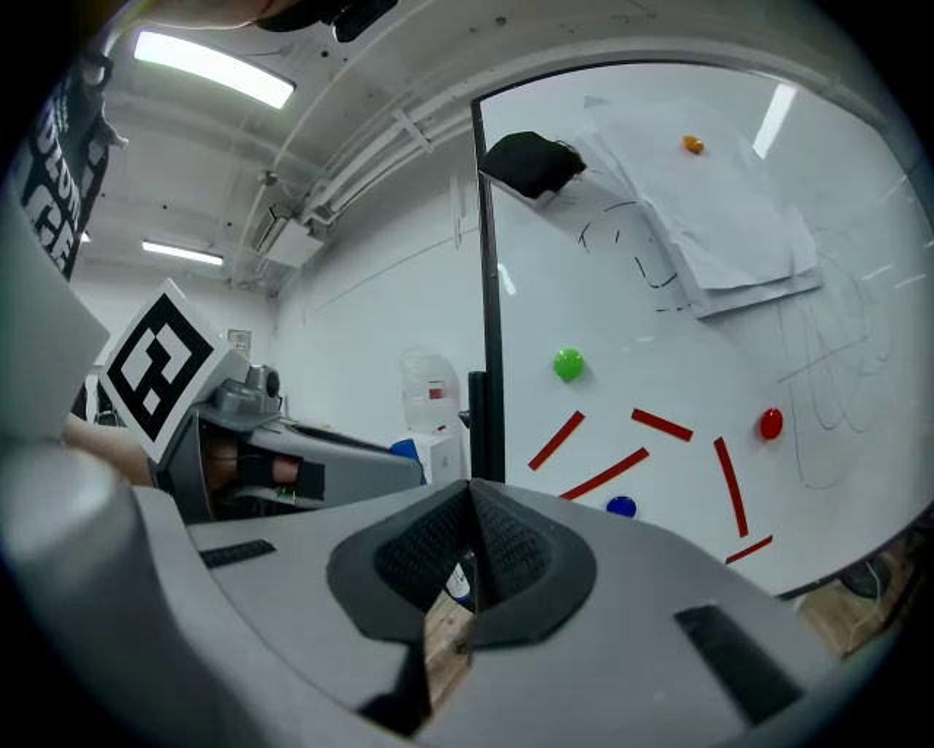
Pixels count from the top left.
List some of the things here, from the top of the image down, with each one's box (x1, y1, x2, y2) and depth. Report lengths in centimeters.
green round magnet: [553, 348, 584, 381]; 20.1 cm
white box: [407, 432, 464, 484]; 115.5 cm
blue round magnet: [606, 495, 636, 517]; 16.9 cm

